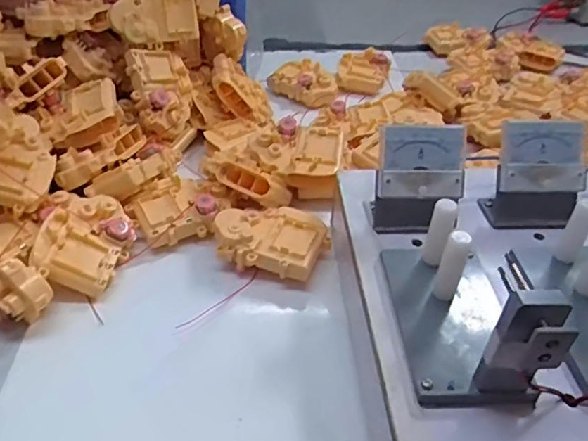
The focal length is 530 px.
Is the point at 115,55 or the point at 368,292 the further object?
the point at 115,55

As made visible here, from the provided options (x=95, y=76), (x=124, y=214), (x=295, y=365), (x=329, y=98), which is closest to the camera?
(x=295, y=365)

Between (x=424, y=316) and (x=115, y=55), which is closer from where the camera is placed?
(x=424, y=316)

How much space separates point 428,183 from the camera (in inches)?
16.05

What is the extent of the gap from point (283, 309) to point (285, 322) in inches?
0.52

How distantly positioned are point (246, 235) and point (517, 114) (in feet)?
1.344

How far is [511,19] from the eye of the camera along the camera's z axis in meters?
1.140

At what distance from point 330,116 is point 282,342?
31.4cm

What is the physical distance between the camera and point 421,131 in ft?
1.338

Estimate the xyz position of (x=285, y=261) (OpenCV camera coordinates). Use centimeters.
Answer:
(-0.8, 3.6, 45.5)

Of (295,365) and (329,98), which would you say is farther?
(329,98)

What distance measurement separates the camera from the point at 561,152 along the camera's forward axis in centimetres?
42.5

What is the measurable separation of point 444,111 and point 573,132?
27.0 centimetres

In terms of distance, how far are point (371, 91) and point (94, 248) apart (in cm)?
47.9

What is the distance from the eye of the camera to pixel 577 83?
0.778 m

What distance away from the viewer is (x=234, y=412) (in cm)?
37.5

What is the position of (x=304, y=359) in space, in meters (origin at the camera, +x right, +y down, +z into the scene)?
(0.008, 0.108, 0.415)

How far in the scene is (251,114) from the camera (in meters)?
0.638

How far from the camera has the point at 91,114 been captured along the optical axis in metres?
0.511

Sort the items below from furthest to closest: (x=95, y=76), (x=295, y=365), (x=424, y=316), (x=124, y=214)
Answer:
(x=95, y=76), (x=124, y=214), (x=295, y=365), (x=424, y=316)

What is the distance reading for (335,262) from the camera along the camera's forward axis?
0.496 m

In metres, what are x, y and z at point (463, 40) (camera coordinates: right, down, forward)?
(0.285, -0.303, 0.895)

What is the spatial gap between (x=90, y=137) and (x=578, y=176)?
0.441 metres
